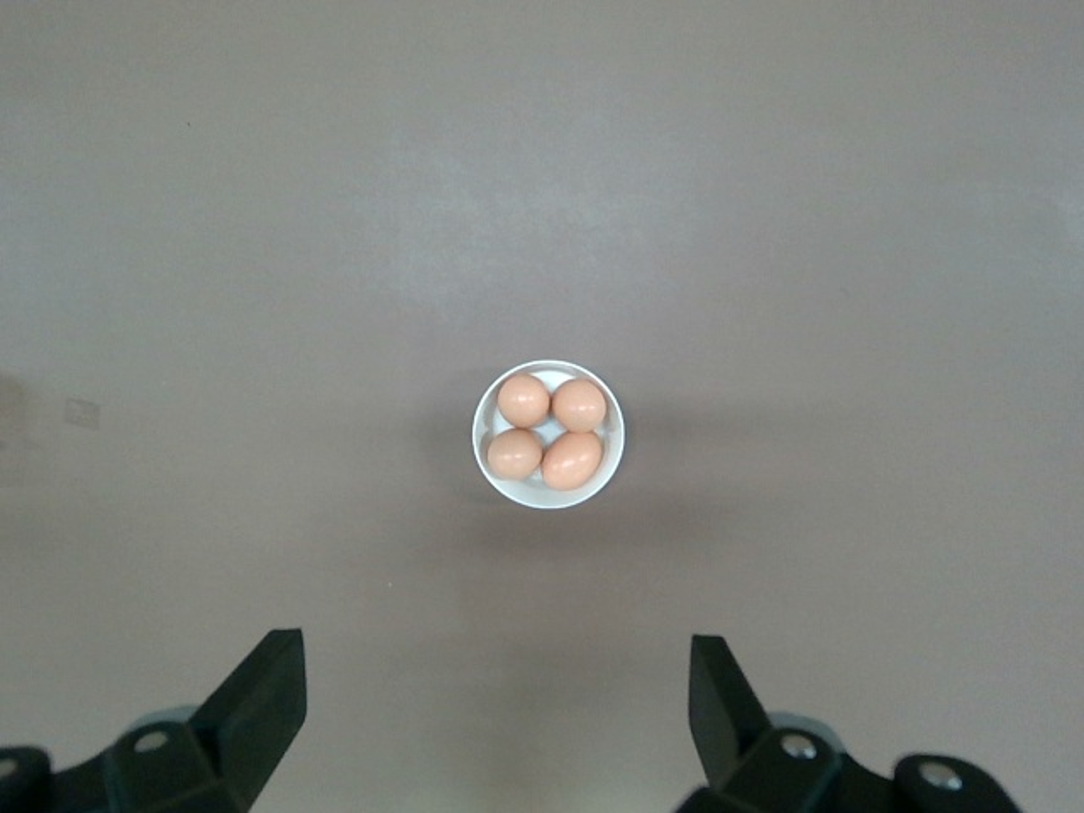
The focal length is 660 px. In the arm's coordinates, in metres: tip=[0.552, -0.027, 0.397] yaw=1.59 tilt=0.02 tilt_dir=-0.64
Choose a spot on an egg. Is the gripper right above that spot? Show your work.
Egg: pixel (573, 458)
Going straight down, the gripper lands at: (533, 426)
Gap right in the image ≈ 0.031 m
Gap up in the image ≈ -0.023 m
Image right, in the arm's axes = (cos(yaw), sin(yaw)) = (cos(1.59), sin(1.59)) = (-0.019, 1.000)
Image up, in the arm's axes = (-sin(yaw), cos(yaw)) = (-1.000, -0.019)
Move = gap right × image right + gap up × image up = 0.031 × (-0.019, 1.000) + (-0.023) × (-1.000, -0.019) = (0.022, 0.031) m
Goal = tip + move = (0.552, -0.027) + (0.022, 0.031) = (0.574, 0.004) m
Length of the move = √(0.022² + 0.031²) = 0.038 m
Lined up (within 0.02 m)? 0.038 ≥ 0.02, so no
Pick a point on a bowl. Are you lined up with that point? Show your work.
Bowl: pixel (529, 492)
Going straight down, the gripper lands at: (533, 426)
Gap right in the image ≈ -0.004 m
Gap up in the image ≈ -0.054 m
Image right, in the arm's axes = (cos(yaw), sin(yaw)) = (cos(1.59), sin(1.59)) = (-0.019, 1.000)
Image up, in the arm's axes = (-sin(yaw), cos(yaw)) = (-1.000, -0.019)
Move = gap right × image right + gap up × image up = -0.004 × (-0.019, 1.000) + (-0.054) × (-1.000, -0.019) = (0.054, -0.003) m
Goal = tip + move = (0.552, -0.027) + (0.054, -0.003) = (0.606, -0.030) m
Length of the move = √(0.054² + (-0.003)²) = 0.054 m
Lined up (within 0.02 m)? 0.054 ≥ 0.02, so no
